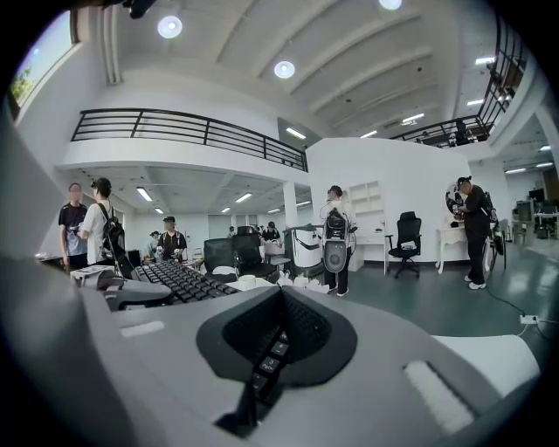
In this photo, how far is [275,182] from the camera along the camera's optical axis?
3810 mm

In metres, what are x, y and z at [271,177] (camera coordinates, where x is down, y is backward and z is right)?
(-1.052, -3.087, -0.255)

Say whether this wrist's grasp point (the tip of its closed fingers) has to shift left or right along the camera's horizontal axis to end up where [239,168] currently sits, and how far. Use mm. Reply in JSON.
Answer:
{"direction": "left", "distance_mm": 872}

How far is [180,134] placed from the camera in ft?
6.42

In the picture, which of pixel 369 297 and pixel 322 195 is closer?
pixel 369 297

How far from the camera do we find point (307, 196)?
224.13 inches

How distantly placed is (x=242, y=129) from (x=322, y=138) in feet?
12.31

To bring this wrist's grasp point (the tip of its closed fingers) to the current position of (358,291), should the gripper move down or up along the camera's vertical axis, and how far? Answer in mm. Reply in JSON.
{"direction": "down", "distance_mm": 1024}

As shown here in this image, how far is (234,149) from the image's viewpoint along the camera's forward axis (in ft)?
9.02

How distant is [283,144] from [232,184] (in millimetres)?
1923

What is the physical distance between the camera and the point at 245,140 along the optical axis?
292.4 cm

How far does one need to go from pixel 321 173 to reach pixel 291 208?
1.39 m

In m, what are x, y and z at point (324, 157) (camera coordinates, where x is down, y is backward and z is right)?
(-1.821, -3.462, 1.221)

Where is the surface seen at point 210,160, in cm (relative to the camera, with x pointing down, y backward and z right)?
(-116.2, -219.9, -136.4)

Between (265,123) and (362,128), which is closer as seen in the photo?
(265,123)

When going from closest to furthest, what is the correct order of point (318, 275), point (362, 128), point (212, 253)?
point (212, 253)
point (318, 275)
point (362, 128)

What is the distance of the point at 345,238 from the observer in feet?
5.48

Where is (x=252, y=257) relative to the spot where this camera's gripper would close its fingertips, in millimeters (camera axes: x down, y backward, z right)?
(595, -2129, -500)

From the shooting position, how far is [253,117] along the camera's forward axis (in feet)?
10.05

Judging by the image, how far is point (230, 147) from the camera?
2.68 metres

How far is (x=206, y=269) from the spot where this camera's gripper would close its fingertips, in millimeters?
2270

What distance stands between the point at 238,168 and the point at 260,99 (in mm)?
2722

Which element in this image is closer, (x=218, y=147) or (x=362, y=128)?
(x=218, y=147)

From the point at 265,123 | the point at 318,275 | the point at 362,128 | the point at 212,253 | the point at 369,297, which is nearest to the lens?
the point at 369,297

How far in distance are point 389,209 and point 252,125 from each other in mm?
3907

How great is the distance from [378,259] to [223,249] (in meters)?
3.22

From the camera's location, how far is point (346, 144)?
9.640 feet
